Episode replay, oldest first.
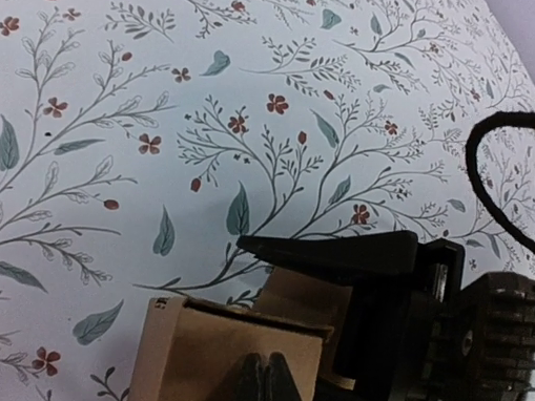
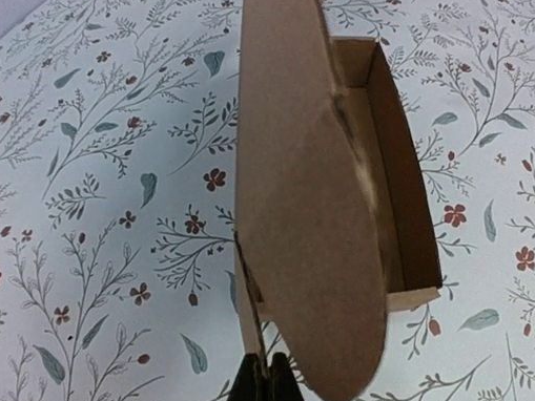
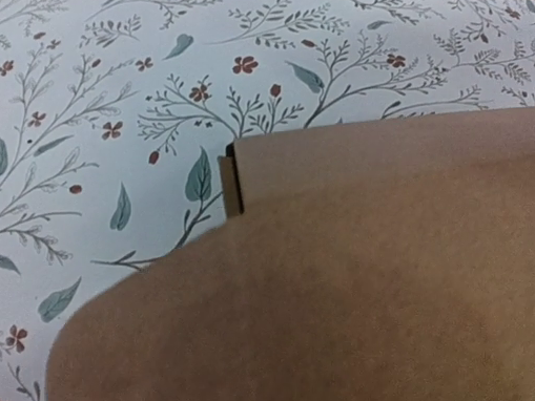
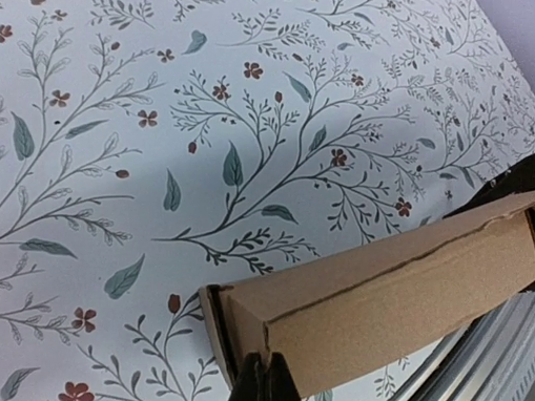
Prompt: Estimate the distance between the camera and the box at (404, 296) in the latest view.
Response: 0.137 meters

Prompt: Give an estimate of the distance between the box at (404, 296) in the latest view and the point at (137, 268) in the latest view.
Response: 0.145 meters

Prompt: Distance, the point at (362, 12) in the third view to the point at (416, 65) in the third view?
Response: 0.064 meters

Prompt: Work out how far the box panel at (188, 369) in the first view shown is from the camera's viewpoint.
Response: 0.092 meters

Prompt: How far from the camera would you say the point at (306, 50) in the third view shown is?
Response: 0.225 meters

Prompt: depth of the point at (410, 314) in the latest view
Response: 0.136 meters

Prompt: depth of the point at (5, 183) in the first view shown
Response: 0.159 meters

